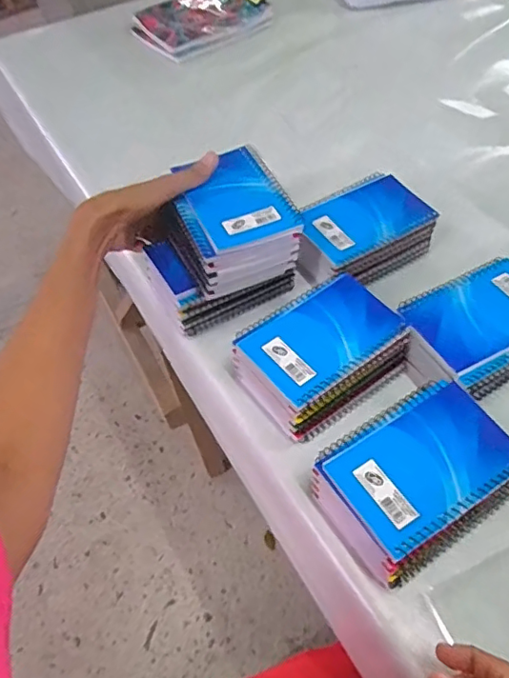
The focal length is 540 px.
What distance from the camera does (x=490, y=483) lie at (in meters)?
0.39

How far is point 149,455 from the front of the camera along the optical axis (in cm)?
127.6

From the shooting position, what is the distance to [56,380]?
393 millimetres

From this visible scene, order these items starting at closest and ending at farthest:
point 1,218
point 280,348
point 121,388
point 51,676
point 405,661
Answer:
point 405,661, point 280,348, point 51,676, point 121,388, point 1,218

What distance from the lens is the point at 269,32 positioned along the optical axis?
84.2 centimetres

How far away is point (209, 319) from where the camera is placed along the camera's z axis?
0.54 m

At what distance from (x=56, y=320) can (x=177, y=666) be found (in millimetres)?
907

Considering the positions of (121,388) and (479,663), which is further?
(121,388)

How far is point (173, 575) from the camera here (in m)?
1.14

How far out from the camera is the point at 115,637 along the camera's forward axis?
1069 mm

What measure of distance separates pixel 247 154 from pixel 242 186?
0.144 ft

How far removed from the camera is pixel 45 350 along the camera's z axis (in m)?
0.39

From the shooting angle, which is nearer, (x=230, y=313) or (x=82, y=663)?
(x=230, y=313)

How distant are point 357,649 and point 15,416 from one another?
31.4 centimetres

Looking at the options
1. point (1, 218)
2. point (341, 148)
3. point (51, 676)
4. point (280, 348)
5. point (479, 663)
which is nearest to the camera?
point (479, 663)

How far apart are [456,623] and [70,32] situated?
0.95 meters

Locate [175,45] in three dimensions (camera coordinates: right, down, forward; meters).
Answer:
(-0.121, -0.451, 0.833)

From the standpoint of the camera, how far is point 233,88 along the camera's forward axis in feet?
2.54

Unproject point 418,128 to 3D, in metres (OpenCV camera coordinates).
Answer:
(0.226, -0.290, 0.745)

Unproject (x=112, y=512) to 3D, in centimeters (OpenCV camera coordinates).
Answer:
(-31.7, 38.9, 121.4)

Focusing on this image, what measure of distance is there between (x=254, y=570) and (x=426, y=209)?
86.7 cm

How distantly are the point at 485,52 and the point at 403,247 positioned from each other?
0.45 m

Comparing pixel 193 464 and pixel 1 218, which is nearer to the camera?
pixel 193 464
